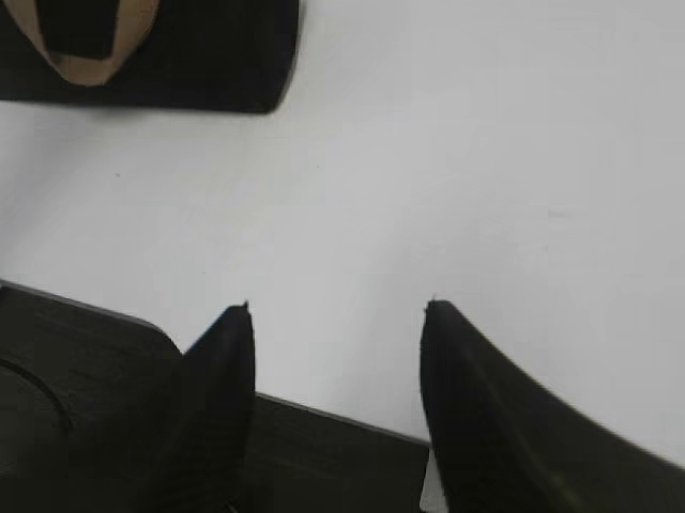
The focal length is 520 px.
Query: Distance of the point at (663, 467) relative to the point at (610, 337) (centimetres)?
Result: 30.4 cm.
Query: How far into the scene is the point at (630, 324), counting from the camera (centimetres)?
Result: 33.8 cm.
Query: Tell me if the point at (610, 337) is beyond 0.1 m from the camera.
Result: Yes.
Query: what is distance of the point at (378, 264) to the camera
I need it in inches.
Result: 14.2 in.
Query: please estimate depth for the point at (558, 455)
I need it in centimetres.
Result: 6.6 cm.
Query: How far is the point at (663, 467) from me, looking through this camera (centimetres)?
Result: 6.3 cm.
